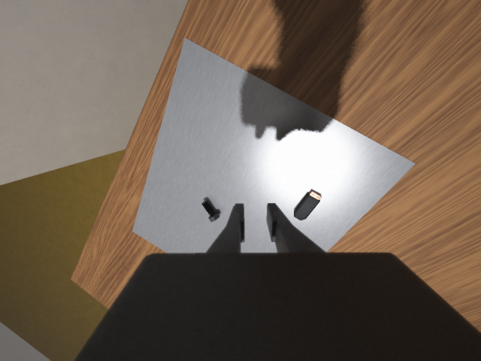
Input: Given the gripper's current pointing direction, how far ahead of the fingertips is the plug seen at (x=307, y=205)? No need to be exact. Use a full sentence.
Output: For the fingertips to be even with the plug seen at (x=307, y=205), the arm must advance 10 centimetres.
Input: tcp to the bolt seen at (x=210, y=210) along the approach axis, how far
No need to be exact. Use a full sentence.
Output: Projected onto the approach axis, the distance from the fingertips to the bolt seen at (x=210, y=210) comes to 14 centimetres.
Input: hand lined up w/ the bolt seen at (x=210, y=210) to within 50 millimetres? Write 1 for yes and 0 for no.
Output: 0
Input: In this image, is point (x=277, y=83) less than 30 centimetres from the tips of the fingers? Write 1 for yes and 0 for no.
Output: 1
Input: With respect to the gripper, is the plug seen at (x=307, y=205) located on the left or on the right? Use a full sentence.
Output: The plug seen at (x=307, y=205) is positioned to the gripper's right.
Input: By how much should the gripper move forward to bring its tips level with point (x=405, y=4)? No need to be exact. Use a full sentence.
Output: Projected onto the approach axis, the distance from the fingertips to point (x=405, y=4) comes to 8 centimetres.
